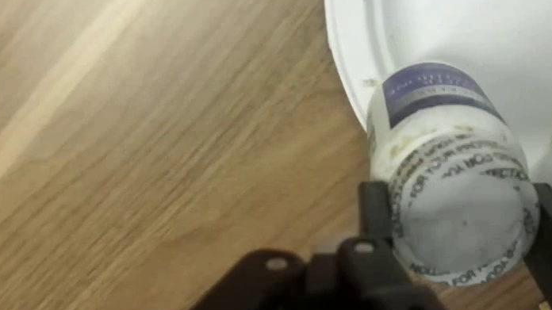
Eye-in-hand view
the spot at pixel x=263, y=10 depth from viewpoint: 24.2 centimeters
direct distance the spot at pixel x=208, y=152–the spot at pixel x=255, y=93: 3.6 centimeters
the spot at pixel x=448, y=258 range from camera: 15.3 centimeters
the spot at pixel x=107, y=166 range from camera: 27.9 centimeters
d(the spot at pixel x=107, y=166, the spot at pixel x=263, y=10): 10.3 centimeters
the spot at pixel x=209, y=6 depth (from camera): 24.5 centimeters
